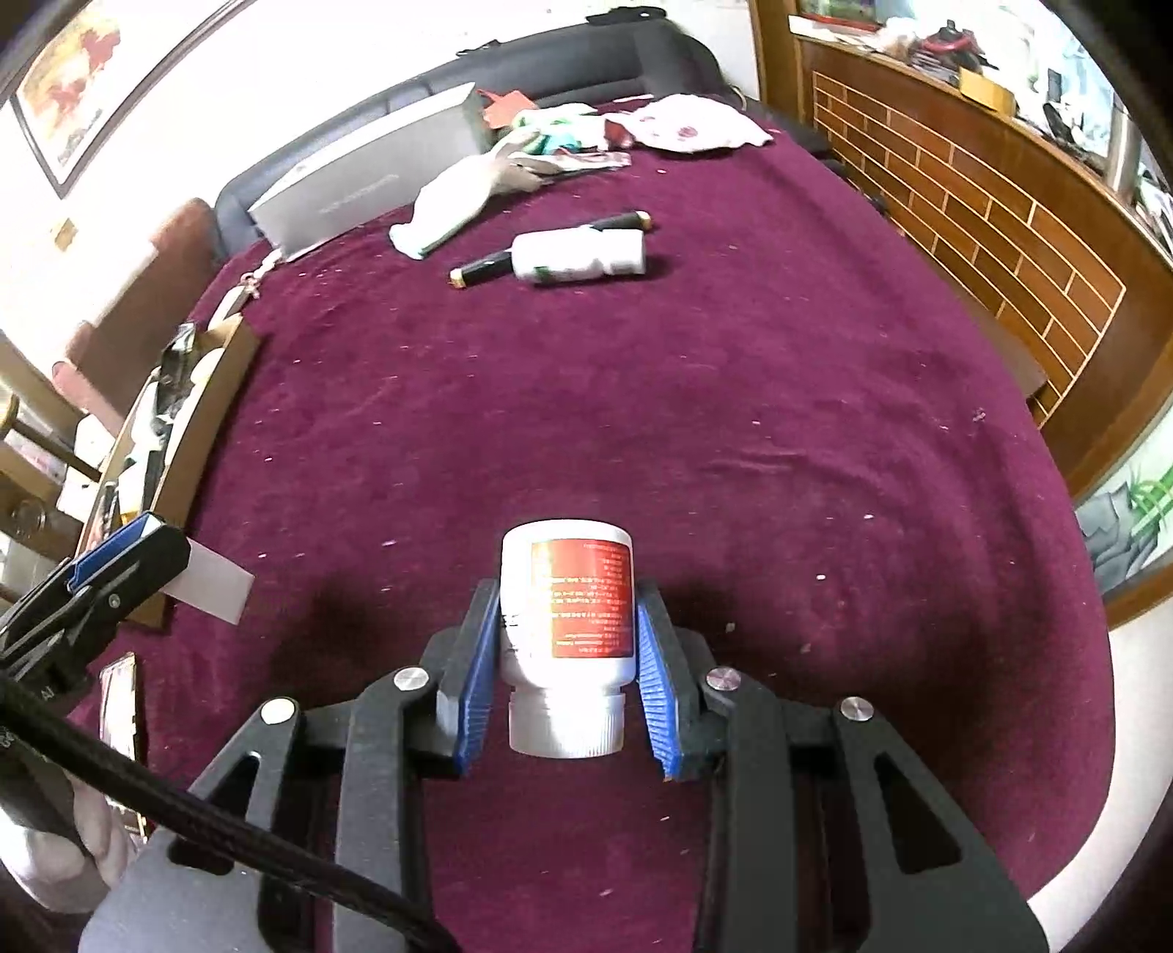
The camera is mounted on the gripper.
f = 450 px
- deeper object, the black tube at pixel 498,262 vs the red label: the black tube
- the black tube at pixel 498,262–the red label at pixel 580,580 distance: 26.1 centimetres
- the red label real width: 2.3 centimetres
